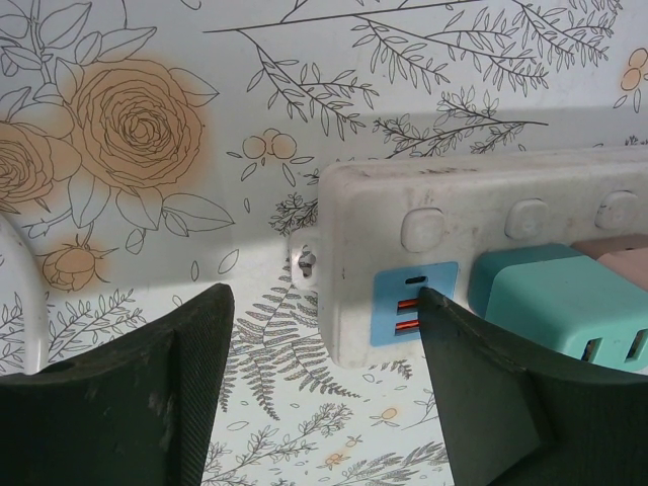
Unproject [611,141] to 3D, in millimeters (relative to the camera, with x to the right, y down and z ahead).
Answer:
(132, -47, 178)

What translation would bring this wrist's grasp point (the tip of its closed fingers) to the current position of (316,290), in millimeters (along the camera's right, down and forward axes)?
(-3, 1, 21)

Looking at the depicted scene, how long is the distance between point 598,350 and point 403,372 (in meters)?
0.106

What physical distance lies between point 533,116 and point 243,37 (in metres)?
0.119

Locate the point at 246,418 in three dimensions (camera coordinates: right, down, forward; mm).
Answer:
(-37, 87, 196)

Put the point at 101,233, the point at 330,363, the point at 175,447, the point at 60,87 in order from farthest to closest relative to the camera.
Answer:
1. the point at 330,363
2. the point at 101,233
3. the point at 60,87
4. the point at 175,447

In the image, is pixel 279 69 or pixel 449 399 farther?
pixel 279 69

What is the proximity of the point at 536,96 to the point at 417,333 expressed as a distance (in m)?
0.107

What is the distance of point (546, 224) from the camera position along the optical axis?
0.150 m

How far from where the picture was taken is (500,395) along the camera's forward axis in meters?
0.076

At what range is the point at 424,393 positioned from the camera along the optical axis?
221 mm

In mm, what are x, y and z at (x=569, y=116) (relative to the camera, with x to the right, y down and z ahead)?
(106, -54, 167)

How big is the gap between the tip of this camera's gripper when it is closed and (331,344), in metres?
0.021

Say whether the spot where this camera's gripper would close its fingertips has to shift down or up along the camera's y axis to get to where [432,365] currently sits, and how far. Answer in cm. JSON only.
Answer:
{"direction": "down", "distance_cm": 1.9}

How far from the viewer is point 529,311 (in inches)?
4.88

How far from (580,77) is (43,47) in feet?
0.633

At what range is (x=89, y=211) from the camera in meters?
0.136

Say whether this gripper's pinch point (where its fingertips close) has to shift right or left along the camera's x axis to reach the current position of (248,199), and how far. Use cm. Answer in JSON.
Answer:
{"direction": "left", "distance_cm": 2.8}

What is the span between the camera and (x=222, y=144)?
13.8 cm

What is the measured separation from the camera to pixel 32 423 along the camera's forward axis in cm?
5.3

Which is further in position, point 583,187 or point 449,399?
point 583,187

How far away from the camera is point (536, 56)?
152 millimetres

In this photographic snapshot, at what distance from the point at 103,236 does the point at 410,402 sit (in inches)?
6.97

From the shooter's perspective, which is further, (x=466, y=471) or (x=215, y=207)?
(x=215, y=207)

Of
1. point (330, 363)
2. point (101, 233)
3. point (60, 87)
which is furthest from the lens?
point (330, 363)

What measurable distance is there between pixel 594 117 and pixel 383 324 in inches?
5.11

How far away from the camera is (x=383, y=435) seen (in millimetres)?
229
